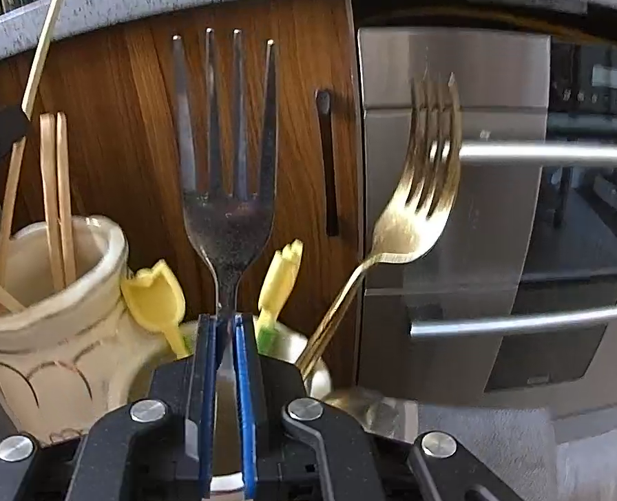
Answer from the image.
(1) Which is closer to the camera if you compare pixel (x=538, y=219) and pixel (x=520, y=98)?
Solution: pixel (x=520, y=98)
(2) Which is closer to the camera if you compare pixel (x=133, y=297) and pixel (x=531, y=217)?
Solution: pixel (x=133, y=297)
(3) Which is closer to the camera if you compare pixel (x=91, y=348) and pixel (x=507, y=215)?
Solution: pixel (x=91, y=348)
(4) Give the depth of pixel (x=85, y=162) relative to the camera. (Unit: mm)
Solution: Pixel (x=85, y=162) sits about 418 millimetres away.
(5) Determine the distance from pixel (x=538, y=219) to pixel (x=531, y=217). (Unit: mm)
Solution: About 11 millimetres.
